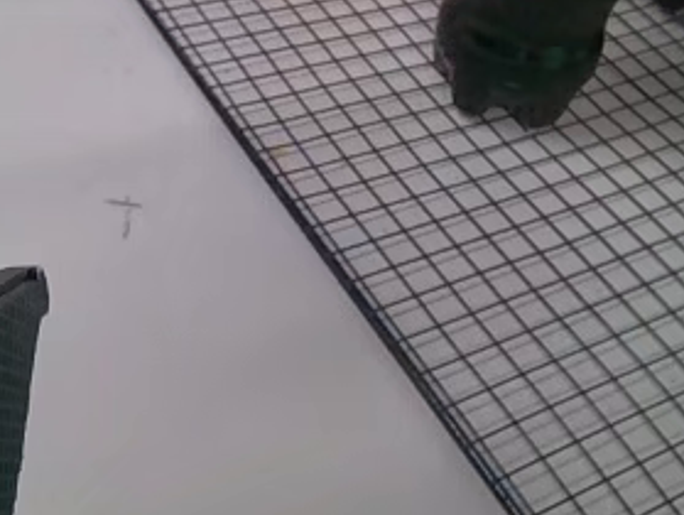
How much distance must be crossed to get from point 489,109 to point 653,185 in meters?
0.065

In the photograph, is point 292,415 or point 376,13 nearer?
point 292,415

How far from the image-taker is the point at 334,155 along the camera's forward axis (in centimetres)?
33.7

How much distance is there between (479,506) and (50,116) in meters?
0.189

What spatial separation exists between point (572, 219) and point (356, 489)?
13.3cm

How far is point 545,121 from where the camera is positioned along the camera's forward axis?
0.364 m

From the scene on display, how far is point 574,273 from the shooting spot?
12.43 inches

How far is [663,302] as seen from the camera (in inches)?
12.37

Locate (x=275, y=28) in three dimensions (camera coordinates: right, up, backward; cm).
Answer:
(-2.6, 9.1, -38.0)

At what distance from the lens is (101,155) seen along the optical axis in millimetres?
316

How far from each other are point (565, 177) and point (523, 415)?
4.20 inches

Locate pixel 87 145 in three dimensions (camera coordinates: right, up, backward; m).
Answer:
(-0.085, 0.037, -0.318)

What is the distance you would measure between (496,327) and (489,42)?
102mm

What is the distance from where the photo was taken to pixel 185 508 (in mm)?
241

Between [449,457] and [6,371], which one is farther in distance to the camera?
[449,457]

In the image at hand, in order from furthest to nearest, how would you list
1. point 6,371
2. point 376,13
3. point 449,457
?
1. point 376,13
2. point 449,457
3. point 6,371

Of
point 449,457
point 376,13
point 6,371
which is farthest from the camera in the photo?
point 376,13

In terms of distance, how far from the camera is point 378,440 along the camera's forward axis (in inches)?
10.39

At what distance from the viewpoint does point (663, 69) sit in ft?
1.324

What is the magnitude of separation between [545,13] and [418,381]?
133 millimetres

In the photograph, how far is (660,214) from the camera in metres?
0.344

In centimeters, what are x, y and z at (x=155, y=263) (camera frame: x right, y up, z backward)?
(-5.6, -0.2, -29.1)
